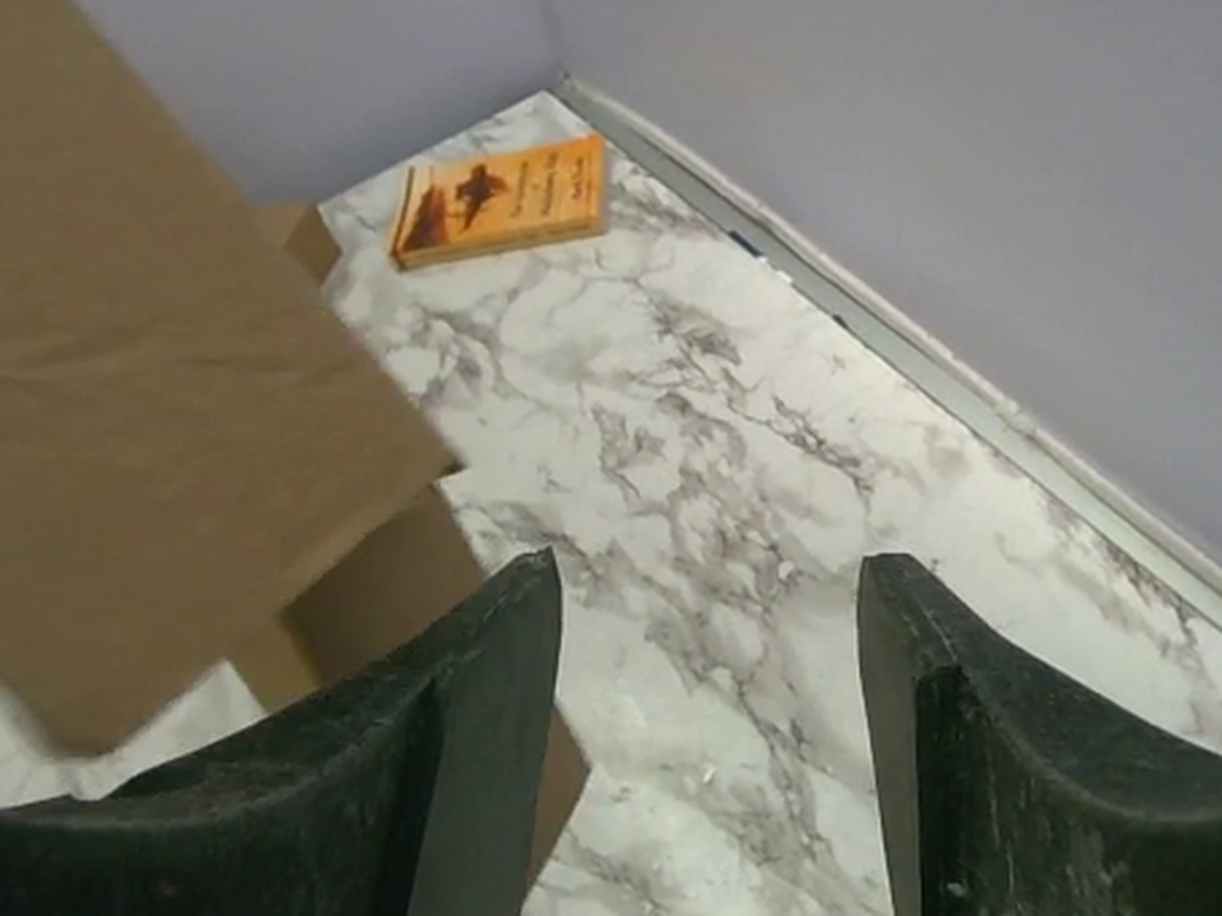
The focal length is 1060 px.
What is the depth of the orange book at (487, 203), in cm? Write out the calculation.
Physical size ≈ 17.2 cm
Endpoints: (398, 219), (602, 184)
Apparent size = sqrt((602 - 398)^2 + (219 - 184)^2) = 207 px
Depth = focal length * physical size / apparent size = 1060 * 17.2 / 207 = 88.1 cm
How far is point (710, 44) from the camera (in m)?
0.753
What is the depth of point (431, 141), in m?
1.007
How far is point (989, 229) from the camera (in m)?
0.590
